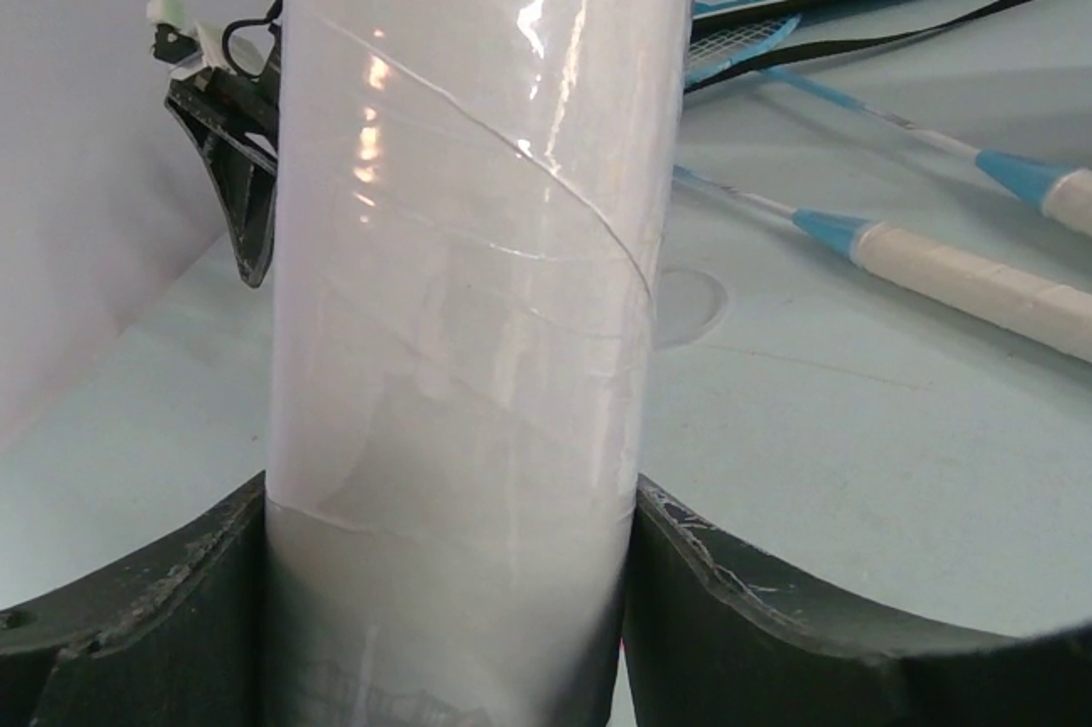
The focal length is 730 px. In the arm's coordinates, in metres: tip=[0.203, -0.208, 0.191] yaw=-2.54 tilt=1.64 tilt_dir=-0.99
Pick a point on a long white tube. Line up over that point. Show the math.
Long white tube: pixel (483, 96)
Going straight down, the gripper lands at: (454, 478)
Error right in the picture ≈ 0.034 m
Error up in the picture ≈ -0.005 m, after correcting for the viewing angle (in raw pixels, the point is above the landing spot)
Picture right, in the arm's axes = (cos(yaw), sin(yaw)) = (cos(-2.54), sin(-2.54)) = (-0.824, -0.566)
Picture up, in the arm's axes = (-sin(yaw), cos(yaw)) = (0.566, -0.824)
Move = error right * picture right + error up * picture up = 0.034 * (-0.824, -0.566) + (-0.005) * (0.566, -0.824) = (-0.031, -0.015) m
New position = tip + move = (0.203, -0.208) + (-0.031, -0.015) = (0.172, -0.223) m
Length of the move = sqrt((-0.031)^2 + (-0.015)^2) = 0.034 m
Already lined up (within 0.02 m)? 0.034 >= 0.02, so no
